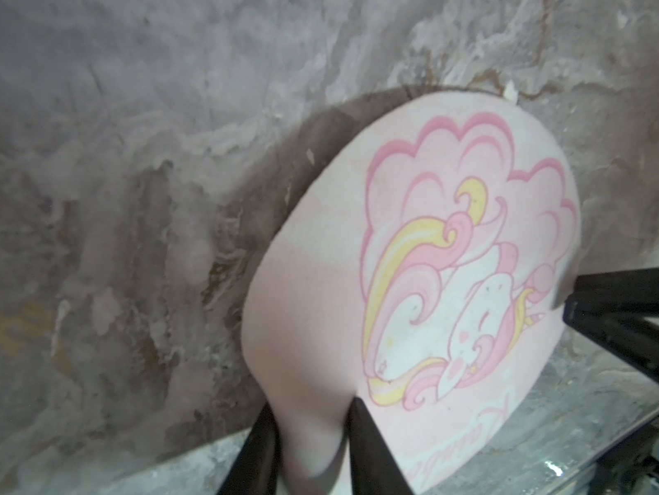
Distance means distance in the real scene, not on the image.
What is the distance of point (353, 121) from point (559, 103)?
0.288 ft

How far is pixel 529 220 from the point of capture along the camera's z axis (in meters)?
0.12

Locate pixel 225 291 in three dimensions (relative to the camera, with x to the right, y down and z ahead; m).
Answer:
(-0.030, 0.012, 0.077)

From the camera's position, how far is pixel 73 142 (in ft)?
0.18

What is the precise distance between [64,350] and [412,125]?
0.11m

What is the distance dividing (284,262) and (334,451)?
0.191ft

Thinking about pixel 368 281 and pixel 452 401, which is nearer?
pixel 368 281

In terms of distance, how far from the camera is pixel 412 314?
0.362ft

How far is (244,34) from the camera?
6.2cm

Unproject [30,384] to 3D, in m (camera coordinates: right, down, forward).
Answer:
(-0.073, 0.031, 0.063)

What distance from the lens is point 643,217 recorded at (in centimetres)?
16.1

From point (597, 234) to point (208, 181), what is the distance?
7.21 inches

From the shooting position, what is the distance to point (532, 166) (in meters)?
0.12

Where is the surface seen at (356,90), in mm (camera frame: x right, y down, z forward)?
(7, -40, 77)

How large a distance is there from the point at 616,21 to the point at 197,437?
0.665 feet

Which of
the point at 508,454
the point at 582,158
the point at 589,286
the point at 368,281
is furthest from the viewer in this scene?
the point at 508,454

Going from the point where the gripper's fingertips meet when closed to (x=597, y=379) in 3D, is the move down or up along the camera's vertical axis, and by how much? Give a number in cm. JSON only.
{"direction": "down", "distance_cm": 3.6}

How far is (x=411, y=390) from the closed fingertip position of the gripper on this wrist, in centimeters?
5.0

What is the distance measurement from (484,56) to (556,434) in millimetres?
243

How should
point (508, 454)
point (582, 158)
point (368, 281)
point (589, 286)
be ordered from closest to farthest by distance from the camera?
point (368, 281)
point (582, 158)
point (589, 286)
point (508, 454)

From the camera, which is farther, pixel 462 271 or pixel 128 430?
pixel 462 271

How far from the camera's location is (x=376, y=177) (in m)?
0.09

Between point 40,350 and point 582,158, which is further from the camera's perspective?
point 582,158

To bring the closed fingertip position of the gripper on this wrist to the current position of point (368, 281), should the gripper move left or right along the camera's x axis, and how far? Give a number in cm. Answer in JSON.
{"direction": "right", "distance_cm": 1.8}

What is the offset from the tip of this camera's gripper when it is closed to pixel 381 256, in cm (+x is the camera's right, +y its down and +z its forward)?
(2.2, -4.8, 0.2)

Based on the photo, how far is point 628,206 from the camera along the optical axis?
0.496 ft

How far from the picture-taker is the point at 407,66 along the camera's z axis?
0.264ft
